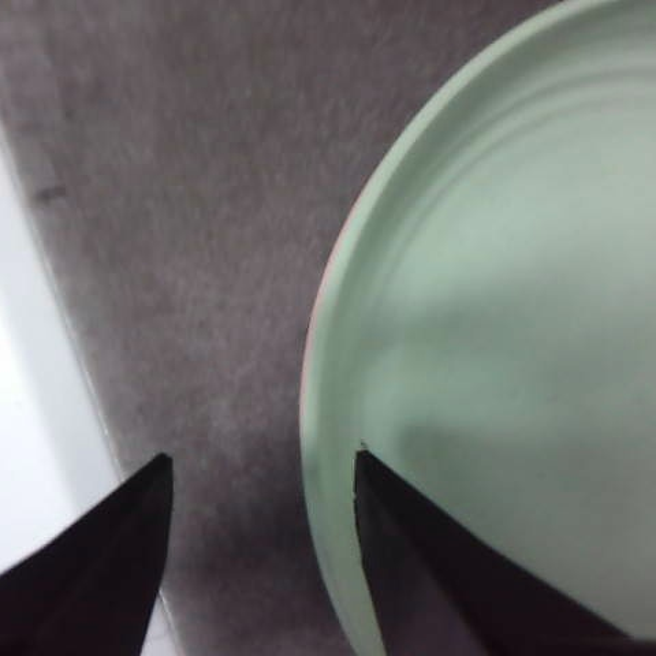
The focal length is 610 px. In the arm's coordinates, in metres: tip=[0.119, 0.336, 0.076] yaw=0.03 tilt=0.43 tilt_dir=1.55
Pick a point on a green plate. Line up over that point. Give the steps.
Green plate: at (499, 340)
Spot straight below the gripper: (260, 439)
Gap right in the picture: about 0.068 m
Gap up in the picture: about 0.029 m
Picture right, in the arm's axes = (cos(yaw), sin(yaw)) = (cos(0.03), sin(0.03)) = (1.000, 0.030)
Picture up, in the arm's axes = (-sin(yaw), cos(yaw)) = (-0.030, 1.000)
Move = gap right * picture right + gap up * picture up = 0.068 * (1.000, 0.030) + 0.029 * (-0.030, 1.000) = (0.067, 0.031) m
Goal = tip + move = (0.119, 0.336) + (0.067, 0.031) = (0.186, 0.367) m
Length of the move = sqrt(0.067^2 + 0.031^2) = 0.074 m
Lined up already (within 0.02 m)? 0.074 >= 0.02, so no
